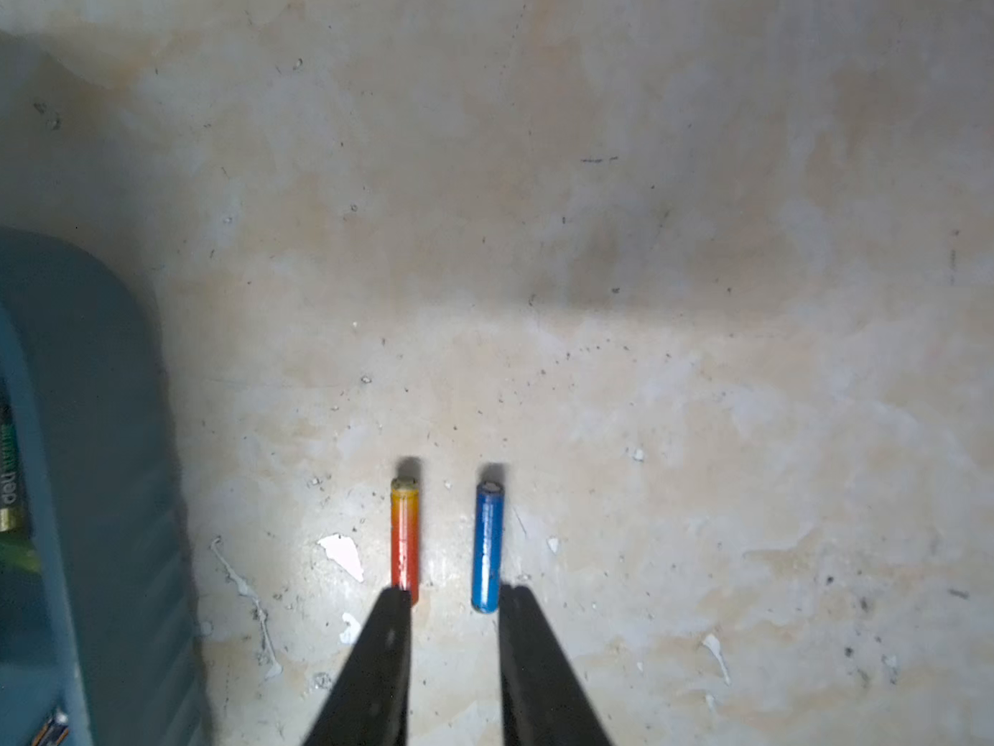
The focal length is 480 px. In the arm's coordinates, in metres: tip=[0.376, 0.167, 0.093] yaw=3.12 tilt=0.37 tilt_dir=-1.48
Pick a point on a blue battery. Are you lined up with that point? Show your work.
Blue battery: pixel (488, 491)
Going straight down, the gripper lands at: (443, 471)
Error right in the picture: about 0.016 m
Error up in the picture: about -0.005 m
Picture right, in the arm's axes = (cos(yaw), sin(yaw)) = (cos(3.12), sin(3.12)) = (-1.000, 0.022)
Picture up, in the arm's axes = (-sin(yaw), cos(yaw)) = (-0.022, -1.000)
Move = error right * picture right + error up * picture up = 0.016 * (-1.000, 0.022) + (-0.005) * (-0.022, -1.000) = (-0.016, 0.005) m
Goal = tip + move = (0.376, 0.167) + (-0.016, 0.005) = (0.360, 0.172) m
Distance to move = sqrt((-0.016)^2 + 0.005^2) = 0.017 m
Lined up (within 0.02 m)? 0.017 < 0.02, so yes
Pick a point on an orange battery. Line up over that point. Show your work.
Orange battery: pixel (401, 488)
Going straight down, the gripper lands at: (443, 471)
Error right in the picture: about -0.014 m
Error up in the picture: about -0.003 m
Picture right, in the arm's axes = (cos(yaw), sin(yaw)) = (cos(3.12), sin(3.12)) = (-1.000, 0.022)
Picture up, in the arm's axes = (-sin(yaw), cos(yaw)) = (-0.022, -1.000)
Move = error right * picture right + error up * picture up = -0.014 * (-1.000, 0.022) + (-0.003) * (-0.022, -1.000) = (0.014, 0.003) m
Goal = tip + move = (0.376, 0.167) + (0.014, 0.003) = (0.390, 0.170) m
Distance to move = sqrt(0.014^2 + 0.003^2) = 0.014 m
Already lined up (within 0.02 m)? 0.014 < 0.02, so yes
